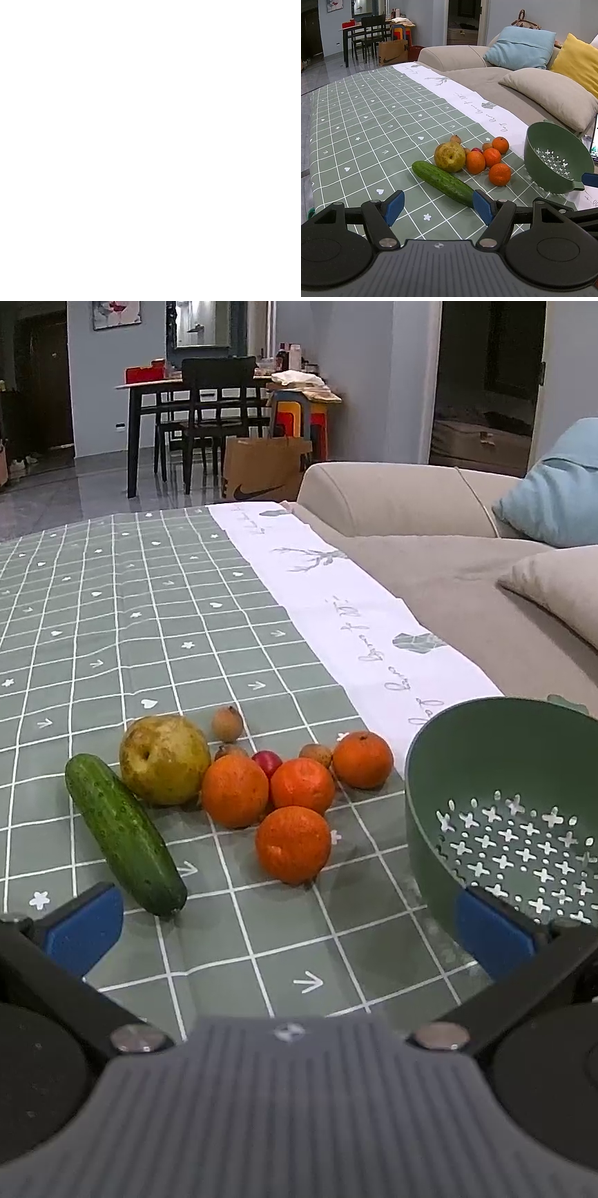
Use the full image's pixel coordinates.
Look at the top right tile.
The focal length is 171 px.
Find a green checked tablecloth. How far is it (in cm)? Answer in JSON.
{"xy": [364, 128], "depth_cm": 45.9}
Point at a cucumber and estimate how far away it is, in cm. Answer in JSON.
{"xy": [443, 183], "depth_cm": 29.9}
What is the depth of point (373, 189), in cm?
31.7
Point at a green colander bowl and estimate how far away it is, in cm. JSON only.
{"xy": [554, 160], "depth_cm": 39.2}
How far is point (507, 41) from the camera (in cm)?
93.2
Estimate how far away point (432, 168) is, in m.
0.319
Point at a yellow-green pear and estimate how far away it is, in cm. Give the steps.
Position in the image: (449, 156)
Edge pixels: (434, 161), (465, 153)
Size in the image = √((465 - 434)² + (161 - 153)²) = 32 px
True size ≈ 6.2 cm
Depth = focal length · true size / size in the image = 171 · 6.2 / 32 = 33.1 cm
